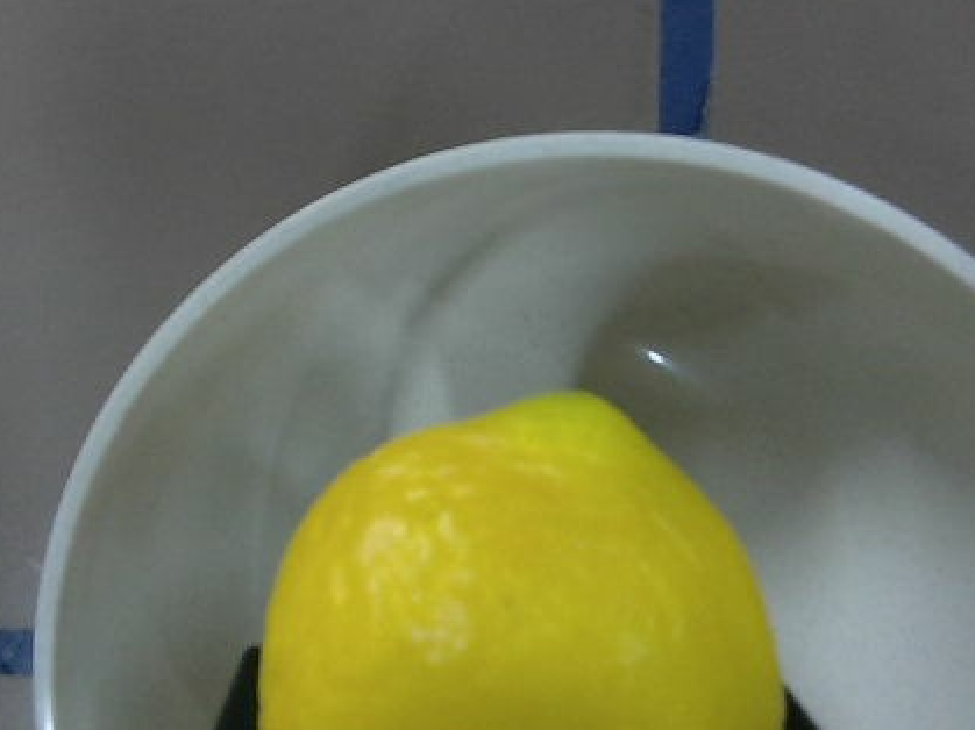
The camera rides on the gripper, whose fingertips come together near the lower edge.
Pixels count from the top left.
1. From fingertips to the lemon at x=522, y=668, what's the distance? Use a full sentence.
The distance separating the lemon at x=522, y=668 from the fingertips is 3.1 cm.
